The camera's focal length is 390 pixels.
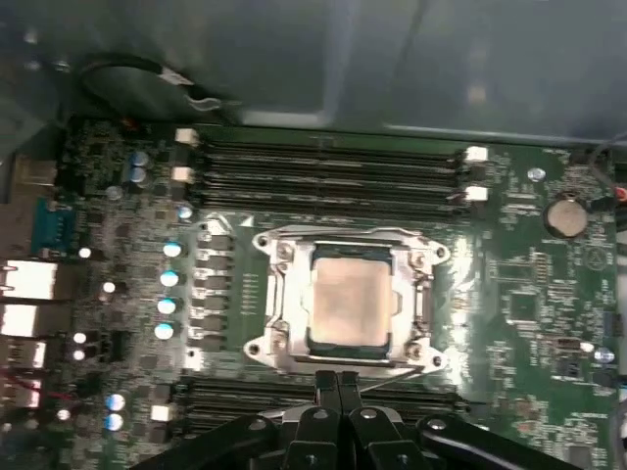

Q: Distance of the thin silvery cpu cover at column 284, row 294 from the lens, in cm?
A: Approximately 19.7 cm.
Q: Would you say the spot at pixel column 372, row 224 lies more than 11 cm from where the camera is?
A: Yes.
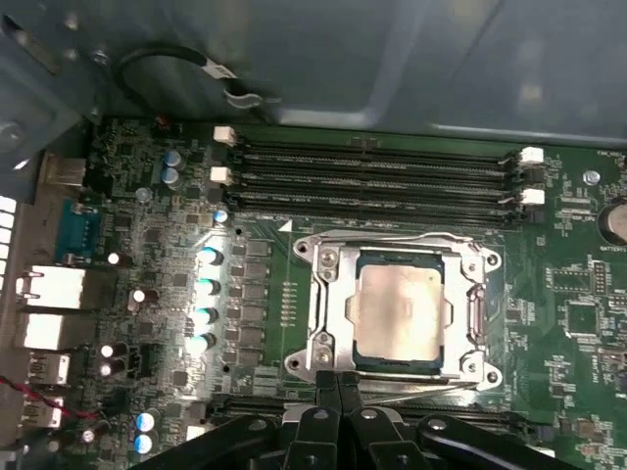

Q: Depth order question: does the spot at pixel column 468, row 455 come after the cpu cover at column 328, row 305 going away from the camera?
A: No.
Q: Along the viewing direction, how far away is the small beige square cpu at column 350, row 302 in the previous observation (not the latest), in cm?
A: Approximately 19.5 cm.
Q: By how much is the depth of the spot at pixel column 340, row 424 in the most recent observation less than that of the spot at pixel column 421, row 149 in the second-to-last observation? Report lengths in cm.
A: 10.0 cm.
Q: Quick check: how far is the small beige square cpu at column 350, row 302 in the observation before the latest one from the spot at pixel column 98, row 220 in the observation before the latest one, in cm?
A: Approximately 13.9 cm.
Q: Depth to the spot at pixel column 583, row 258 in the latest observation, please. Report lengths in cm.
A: Approximately 19.3 cm.
